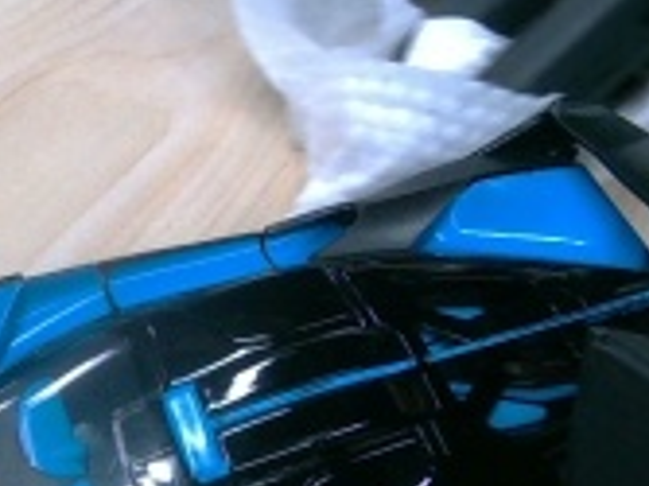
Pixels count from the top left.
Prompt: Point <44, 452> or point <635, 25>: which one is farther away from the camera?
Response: point <635, 25>

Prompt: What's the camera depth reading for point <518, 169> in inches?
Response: 5.4

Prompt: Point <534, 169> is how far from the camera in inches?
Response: 5.4

